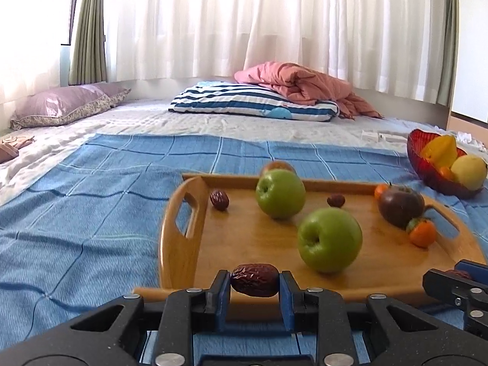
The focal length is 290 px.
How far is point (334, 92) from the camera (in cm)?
124.8
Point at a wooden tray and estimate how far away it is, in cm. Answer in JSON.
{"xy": [241, 235], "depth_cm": 31.4}
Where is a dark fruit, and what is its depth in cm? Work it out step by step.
Location: (256, 280)
Opposite edges: (254, 263), (254, 296)
Apparent span = 296 − 263 = 33 px
Actual span ≈ 1.8 cm
Depth = focal length × actual span / apparent span = 290 × 1.8 / 33 = 15.8 cm
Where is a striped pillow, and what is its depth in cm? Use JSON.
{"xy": [209, 96], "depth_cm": 114.0}
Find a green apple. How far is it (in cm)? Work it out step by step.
Location: (329, 233)
Opposite edges: (328, 207), (331, 272)
Apparent span = √((331 − 328)² + (272 − 207)²) = 65 px
Actual span ≈ 5.8 cm
Depth = focal length × actual span / apparent span = 290 × 5.8 / 65 = 25.9 cm
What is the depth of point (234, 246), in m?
0.295
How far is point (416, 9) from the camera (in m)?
1.335
